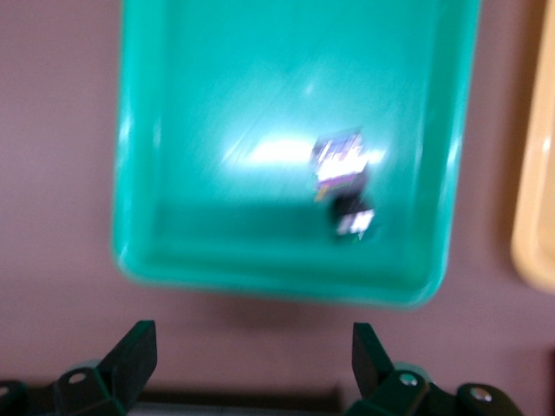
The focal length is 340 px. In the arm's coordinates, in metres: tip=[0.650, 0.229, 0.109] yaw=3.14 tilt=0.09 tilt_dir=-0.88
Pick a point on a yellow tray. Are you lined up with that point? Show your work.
Yellow tray: at (534, 223)
Spot straight below the gripper: (271, 282)
Offset right in the image ≈ 0.193 m
Offset up in the image ≈ 0.043 m
Image right, in the arm's axes = (cos(yaw), sin(yaw)) = (cos(3.14), sin(3.14)) = (-1.000, 0.002)
Image up, in the arm's axes = (-sin(yaw), cos(yaw)) = (-0.002, -1.000)
Move = offset right · image right + offset up · image up = 0.193 · (-1.000, 0.002) + 0.043 · (-0.002, -1.000) = (-0.193, -0.043) m
Target = tip + move = (0.650, 0.229) + (-0.193, -0.043) = (0.457, 0.186) m
Length of the move = √((-0.193)² + (-0.043)²) = 0.198 m
Lined up (within 0.02 m)? 0.198 ≥ 0.02, so no
